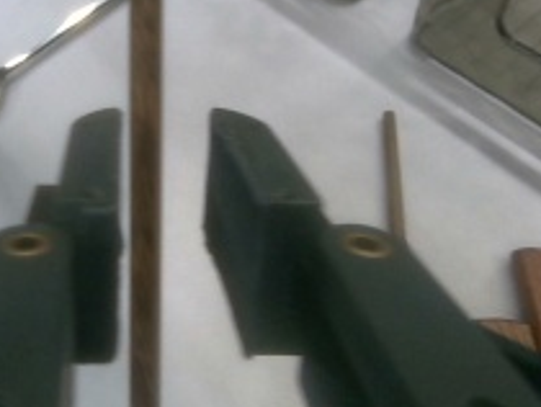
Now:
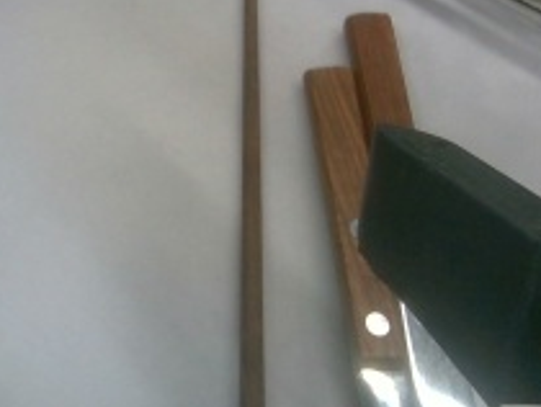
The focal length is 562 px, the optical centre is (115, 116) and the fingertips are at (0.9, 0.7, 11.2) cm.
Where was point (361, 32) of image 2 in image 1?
[536, 276]
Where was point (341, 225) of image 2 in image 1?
out of view
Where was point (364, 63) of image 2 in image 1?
out of view
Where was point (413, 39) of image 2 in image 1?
out of view
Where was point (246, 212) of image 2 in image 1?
out of view
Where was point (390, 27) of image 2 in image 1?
out of view
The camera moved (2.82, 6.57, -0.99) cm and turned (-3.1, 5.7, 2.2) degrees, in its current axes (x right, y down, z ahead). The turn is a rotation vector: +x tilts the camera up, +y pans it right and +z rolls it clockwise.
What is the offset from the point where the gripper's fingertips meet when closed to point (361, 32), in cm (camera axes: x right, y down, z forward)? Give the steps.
Match in image 1: (536, 276)
Lens distortion: small
With the camera's turn undone = (536, 276) rotated by (3.1, -5.7, -2.2) degrees = (455, 220)
Disparity in y = 220 − 32 = 188 px
Pixels from centre = 220 − 116 = 104 px
Depth = (focal length × move down − pixels from centre × move ahead) ÷ disparity = (562 × 6.57 − 104 × (-0.99)) ÷ 188 = (3692.34 − (-102.96)) ÷ 188 = 3795.3 ÷ 188 = 20.2 cm
Right of the camera = (x − centre x) × depth ÷ focal length = (361 − 115) × 20.2 ÷ 562 = 8.8 cm
Down from the camera = (y − centre y) × depth ÷ focal length = (32 − 116) × 20.2 ÷ 562 = -3.0 cm
From the fingertips = (right, down, depth) − fingertips = (8.8, -3.0, 20.2) − (0.9, 0.7, 11.2) = (7.9, -3.7, 9.0) cm
If I closed now, would that point be between the fingertips? no
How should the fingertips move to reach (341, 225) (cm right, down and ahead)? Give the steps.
Match in image 1: out of view, so can't triangulate
Depth by eye ≈ 16.2 cm
Right of the camera = (x − centre x) × depth ÷ focal length = (341 − 115) × 16.2 ÷ 562 = 6.5 cm
Down from the camera = (y − centre y) × depth ÷ focal length = (225 − 116) × 16.2 ÷ 562 = 3.1 cm
From the fingertips = (right, down, depth) − fingertips = (6.5, 3.1, 16.2) − (0.9, 0.7, 11.2) = (5.6, 2.4, 5.0) cm
If I closed now, would that point be between the fingertips? no
